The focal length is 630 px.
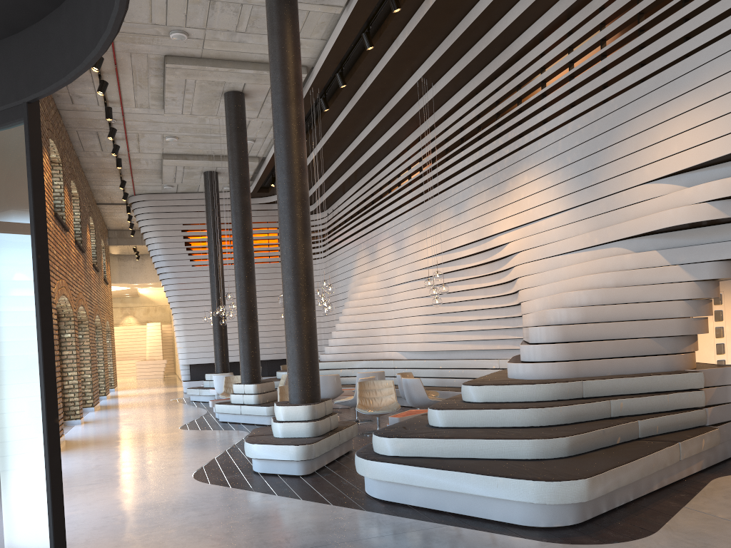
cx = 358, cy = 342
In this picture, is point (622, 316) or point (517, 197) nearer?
point (622, 316)

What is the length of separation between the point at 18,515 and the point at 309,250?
5006 millimetres

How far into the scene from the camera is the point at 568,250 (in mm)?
7847

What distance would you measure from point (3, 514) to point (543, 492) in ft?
10.7

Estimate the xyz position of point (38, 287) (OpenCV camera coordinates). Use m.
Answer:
(-1.29, -0.22, 2.53)

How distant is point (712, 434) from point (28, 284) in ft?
19.2

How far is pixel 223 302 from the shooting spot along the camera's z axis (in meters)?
16.5

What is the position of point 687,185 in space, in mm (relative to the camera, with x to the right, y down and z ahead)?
(3255, -1546, 6228)

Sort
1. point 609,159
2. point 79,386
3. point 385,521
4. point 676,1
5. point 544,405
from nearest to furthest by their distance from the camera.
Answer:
1. point 385,521
2. point 544,405
3. point 676,1
4. point 609,159
5. point 79,386

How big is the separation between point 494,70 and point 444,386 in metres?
5.70

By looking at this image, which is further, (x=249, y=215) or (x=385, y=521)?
(x=249, y=215)

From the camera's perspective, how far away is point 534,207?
8556mm

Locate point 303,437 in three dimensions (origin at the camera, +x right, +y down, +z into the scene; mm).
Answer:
(-602, 1059, 6964)

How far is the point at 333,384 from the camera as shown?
39.0ft

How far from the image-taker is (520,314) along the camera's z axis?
9817mm

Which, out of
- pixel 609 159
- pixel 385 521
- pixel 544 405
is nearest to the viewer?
pixel 385 521

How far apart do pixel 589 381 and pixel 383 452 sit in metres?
2.06

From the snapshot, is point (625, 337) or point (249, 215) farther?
point (249, 215)

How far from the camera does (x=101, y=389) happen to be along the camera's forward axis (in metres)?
19.1

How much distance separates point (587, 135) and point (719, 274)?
234cm

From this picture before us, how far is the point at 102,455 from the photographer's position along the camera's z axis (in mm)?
8716

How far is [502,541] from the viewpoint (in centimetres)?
423

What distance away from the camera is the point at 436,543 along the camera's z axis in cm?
427
